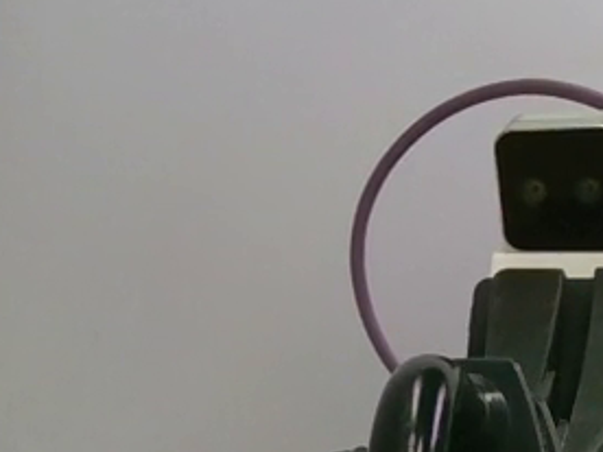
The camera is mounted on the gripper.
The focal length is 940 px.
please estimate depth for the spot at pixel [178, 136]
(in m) That's 0.757 metres.
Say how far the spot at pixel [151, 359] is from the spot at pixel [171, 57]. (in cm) It's about 22.9 centimetres.
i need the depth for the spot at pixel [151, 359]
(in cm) Approximately 76.9 centimetres.
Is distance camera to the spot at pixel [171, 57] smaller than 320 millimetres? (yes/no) no
